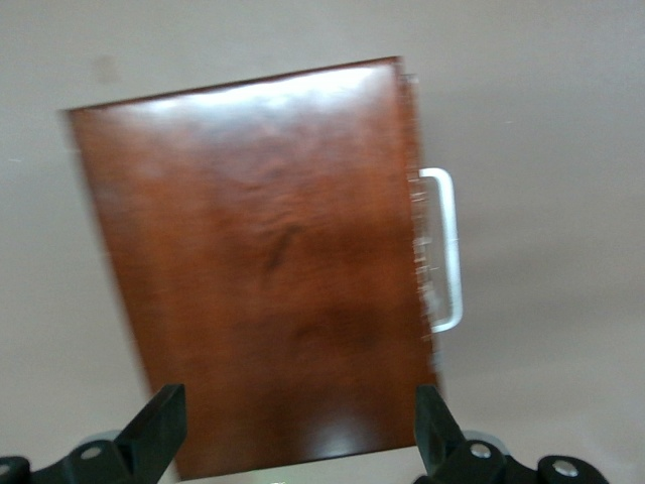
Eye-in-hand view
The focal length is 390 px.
Along the gripper's pointing direction, the box at (267, 262) lies ahead of the fingertips by 16 cm.
The up/down move of the end effector in its own frame that lines it up with the box at (267, 262) is 4 cm up.
Relative to the end effector, the box at (267, 262) falls on the left.
